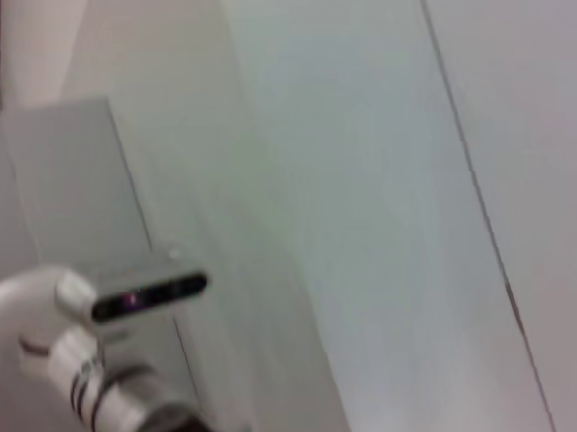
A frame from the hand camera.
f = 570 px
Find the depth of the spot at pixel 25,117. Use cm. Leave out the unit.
148.7
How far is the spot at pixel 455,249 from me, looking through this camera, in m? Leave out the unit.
0.548
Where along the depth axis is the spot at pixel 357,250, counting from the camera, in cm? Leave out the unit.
67.9
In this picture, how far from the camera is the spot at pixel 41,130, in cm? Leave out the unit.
149.6
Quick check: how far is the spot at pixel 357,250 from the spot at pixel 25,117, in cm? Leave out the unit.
114.4
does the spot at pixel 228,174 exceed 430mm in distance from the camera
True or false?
true
